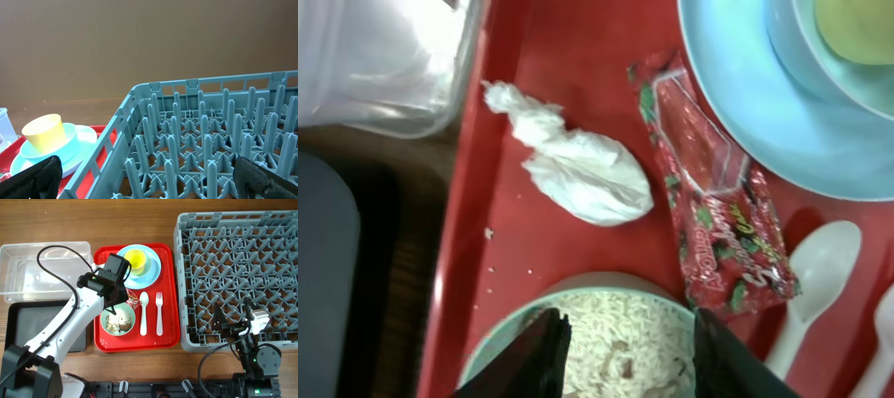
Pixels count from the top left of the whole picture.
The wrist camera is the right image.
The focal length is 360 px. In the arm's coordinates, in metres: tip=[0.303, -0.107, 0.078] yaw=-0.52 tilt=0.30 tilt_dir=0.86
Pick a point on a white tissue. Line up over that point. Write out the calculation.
White tissue: pixel (575, 166)
Going straight down, the gripper lands at: (619, 239)
Error right in the image ≈ -0.020 m
Error up in the image ≈ 0.038 m
Image right, in the arm's axes = (cos(yaw), sin(yaw)) = (cos(-0.52), sin(-0.52)) = (0.868, -0.497)
Image up, in the arm's axes = (-sin(yaw), cos(yaw)) = (0.497, 0.868)
Move = error right × image right + error up × image up = -0.020 × (0.868, -0.497) + 0.038 × (0.497, 0.868) = (0.002, 0.043) m
New position = tip + move = (0.303, -0.107) + (0.002, 0.043) = (0.305, -0.064) m
Length of the move = √(0.002² + 0.043²) = 0.043 m
Lined up before the move (within 0.02 m)? 0.043 ≥ 0.02, so no
